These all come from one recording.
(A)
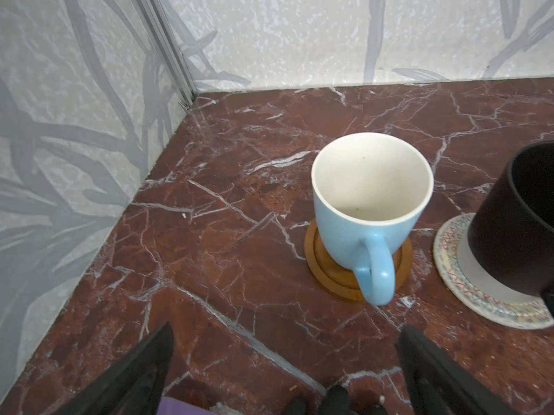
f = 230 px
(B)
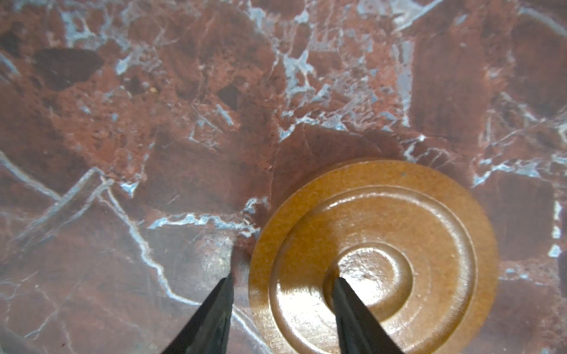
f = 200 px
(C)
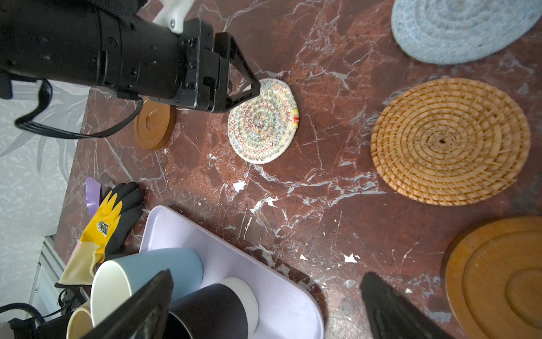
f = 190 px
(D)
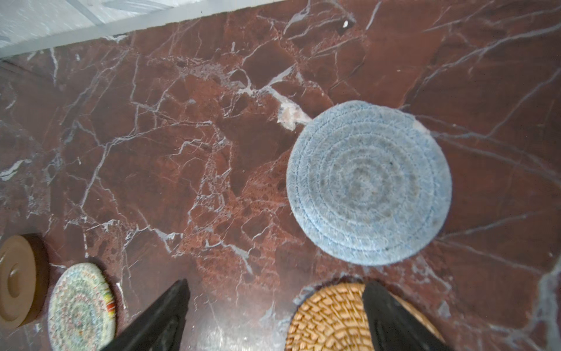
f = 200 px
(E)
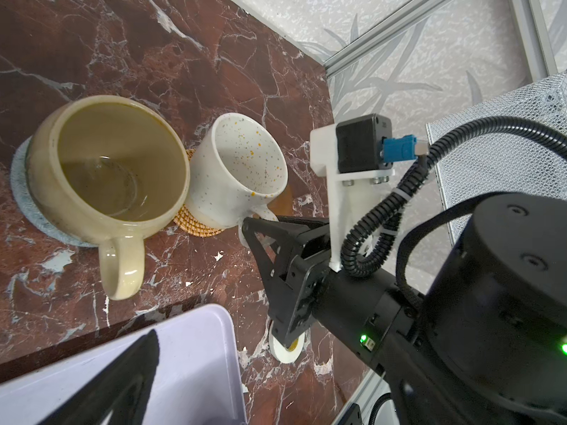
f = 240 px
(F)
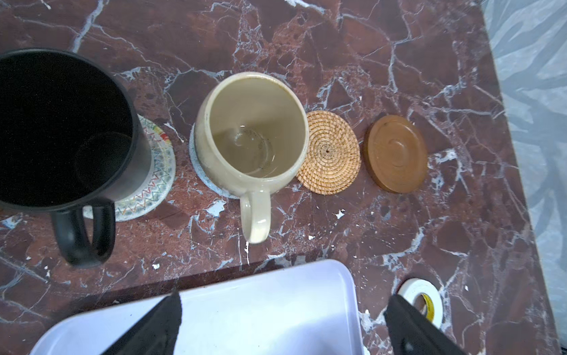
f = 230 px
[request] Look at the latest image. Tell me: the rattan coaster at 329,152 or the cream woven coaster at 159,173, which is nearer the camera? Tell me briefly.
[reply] the cream woven coaster
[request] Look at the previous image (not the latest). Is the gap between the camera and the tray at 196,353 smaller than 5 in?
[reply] no
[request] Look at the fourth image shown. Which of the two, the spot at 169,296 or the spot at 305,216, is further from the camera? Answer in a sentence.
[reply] The spot at 305,216 is more distant.
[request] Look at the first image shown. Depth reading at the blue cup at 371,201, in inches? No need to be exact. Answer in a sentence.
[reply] I'd estimate 9 in.
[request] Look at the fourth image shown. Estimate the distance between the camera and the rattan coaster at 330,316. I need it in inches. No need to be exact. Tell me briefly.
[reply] 5 in from the camera.
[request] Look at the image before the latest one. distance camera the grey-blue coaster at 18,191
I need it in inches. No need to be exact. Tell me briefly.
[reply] Around 7 in.
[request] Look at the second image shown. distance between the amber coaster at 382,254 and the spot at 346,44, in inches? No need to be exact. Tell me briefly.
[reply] Roughly 3 in.
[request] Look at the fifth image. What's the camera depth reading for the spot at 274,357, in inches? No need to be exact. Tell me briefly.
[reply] About 14 in from the camera.
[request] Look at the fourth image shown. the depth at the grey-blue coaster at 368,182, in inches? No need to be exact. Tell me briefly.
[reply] 5 in.
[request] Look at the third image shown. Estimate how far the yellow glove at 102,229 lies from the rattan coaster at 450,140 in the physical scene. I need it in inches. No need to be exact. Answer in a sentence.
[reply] The distance is about 22 in.
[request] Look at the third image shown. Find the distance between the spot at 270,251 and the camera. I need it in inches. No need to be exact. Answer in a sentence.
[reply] I'd estimate 9 in.
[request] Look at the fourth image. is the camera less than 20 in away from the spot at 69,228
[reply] yes
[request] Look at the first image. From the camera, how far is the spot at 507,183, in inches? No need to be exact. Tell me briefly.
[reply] Approximately 6 in.
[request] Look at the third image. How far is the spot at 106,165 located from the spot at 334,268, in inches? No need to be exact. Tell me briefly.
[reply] About 20 in apart.
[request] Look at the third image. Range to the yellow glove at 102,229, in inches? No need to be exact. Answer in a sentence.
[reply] I'd say 15 in.
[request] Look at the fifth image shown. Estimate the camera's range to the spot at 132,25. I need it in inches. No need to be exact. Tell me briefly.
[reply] Maybe 11 in.
